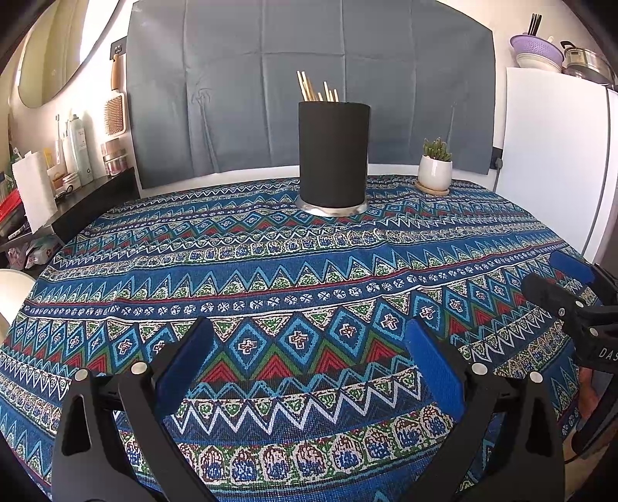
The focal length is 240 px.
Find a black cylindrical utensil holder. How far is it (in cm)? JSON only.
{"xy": [333, 155], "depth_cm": 30.1}
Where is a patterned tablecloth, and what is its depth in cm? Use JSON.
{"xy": [309, 270], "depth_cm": 23.4}
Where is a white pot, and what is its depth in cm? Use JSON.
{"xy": [435, 168], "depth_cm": 42.6}
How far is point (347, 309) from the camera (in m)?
0.189
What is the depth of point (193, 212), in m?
0.367
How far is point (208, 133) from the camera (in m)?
0.516
